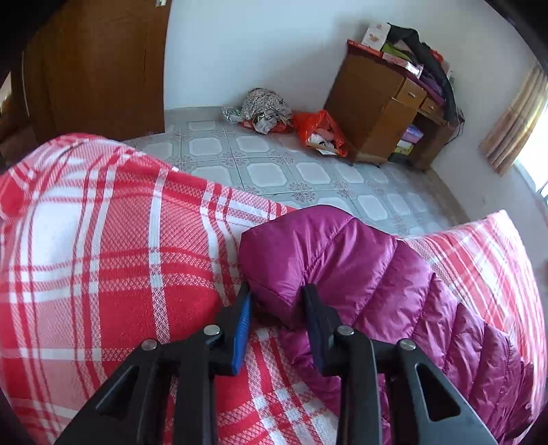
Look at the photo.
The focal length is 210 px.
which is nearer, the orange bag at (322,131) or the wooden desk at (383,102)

The wooden desk is closer to the camera.

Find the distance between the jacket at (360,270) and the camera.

Approximately 13.2cm.

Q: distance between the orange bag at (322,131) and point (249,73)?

I'd say 62.2cm.

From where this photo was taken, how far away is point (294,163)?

115.1cm.

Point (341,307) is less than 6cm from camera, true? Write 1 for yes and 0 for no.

0

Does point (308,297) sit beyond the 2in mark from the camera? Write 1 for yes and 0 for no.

1

